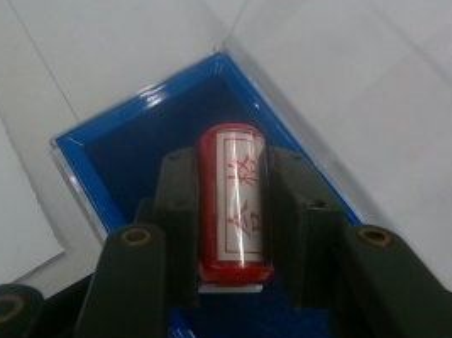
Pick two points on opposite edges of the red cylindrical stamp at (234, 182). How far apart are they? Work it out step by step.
True size: about 4.2 cm
Edge pixels: (233, 124), (236, 284)
Apparent size = sqrt((236 - 233)^2 + (284 - 124)^2) = 160 px
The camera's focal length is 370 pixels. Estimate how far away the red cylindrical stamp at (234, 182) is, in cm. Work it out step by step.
Depth = focal length * true size / apparent size = 370 * 4.2 / 160 = 9.7 cm
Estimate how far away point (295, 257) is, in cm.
7.7
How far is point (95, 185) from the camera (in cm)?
14.0
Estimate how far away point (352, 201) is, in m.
0.159
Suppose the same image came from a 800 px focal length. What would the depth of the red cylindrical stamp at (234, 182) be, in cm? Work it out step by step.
Depth = focal length * true size / apparent size = 800 * 4.2 / 160 = 21.0 cm
